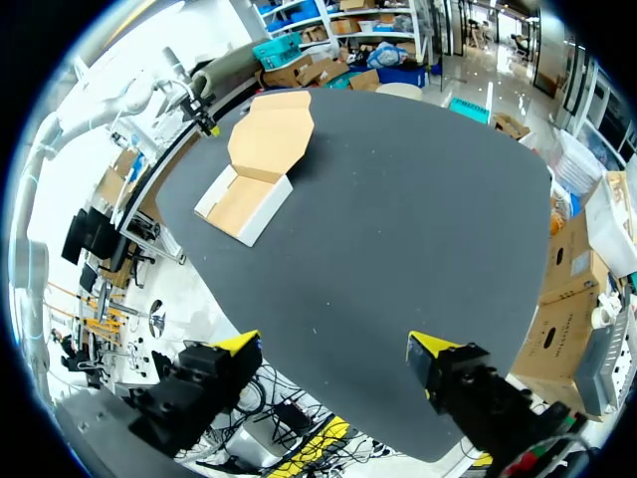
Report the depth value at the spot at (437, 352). Approximately 7.8 centimetres.
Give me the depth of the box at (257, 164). 39.2 centimetres or so.
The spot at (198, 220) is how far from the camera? I'd say 45.2 centimetres.
